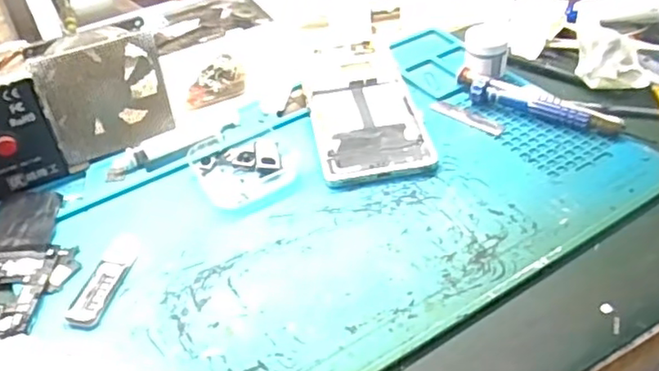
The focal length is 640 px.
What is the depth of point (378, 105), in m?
0.468
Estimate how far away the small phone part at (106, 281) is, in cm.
36.9
